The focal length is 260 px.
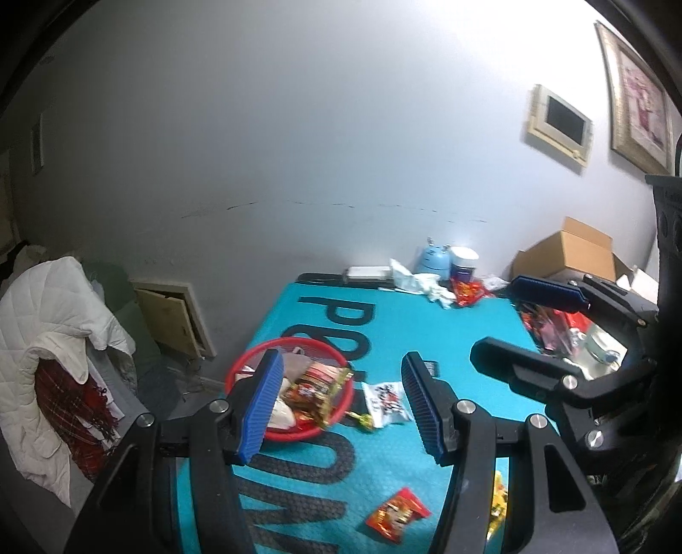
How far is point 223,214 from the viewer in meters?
0.691

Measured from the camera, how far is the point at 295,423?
277 millimetres

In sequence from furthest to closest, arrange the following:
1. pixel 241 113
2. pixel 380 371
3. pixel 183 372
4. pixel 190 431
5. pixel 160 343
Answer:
pixel 183 372 > pixel 160 343 > pixel 241 113 > pixel 380 371 > pixel 190 431

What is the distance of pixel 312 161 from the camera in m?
0.587

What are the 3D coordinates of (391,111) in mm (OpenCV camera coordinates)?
(120, -410, 498)

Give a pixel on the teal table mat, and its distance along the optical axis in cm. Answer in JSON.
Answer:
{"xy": [448, 337], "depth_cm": 49.0}

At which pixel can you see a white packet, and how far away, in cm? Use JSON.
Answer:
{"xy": [390, 403], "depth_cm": 33.7}

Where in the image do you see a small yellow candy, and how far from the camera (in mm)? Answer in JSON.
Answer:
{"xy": [362, 421], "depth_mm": 324}

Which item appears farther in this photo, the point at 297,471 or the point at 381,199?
the point at 381,199

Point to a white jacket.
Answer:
[47,341]

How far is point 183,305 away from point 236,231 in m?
0.395

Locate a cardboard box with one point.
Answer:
[567,252]

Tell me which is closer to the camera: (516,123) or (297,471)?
(297,471)

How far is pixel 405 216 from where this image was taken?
24.74 inches

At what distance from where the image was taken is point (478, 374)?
0.402 metres

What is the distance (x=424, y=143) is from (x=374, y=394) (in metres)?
0.544

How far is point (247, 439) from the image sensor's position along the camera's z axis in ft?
0.220

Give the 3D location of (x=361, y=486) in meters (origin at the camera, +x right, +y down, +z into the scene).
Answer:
(0.027, 0.245, 0.255)

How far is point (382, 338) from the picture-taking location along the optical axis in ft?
1.620

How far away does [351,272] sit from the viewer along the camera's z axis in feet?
2.223

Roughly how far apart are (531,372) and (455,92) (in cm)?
64.3

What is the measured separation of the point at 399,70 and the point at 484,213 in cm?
41.8

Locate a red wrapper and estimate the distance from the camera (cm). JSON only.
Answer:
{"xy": [469, 292], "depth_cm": 57.5}
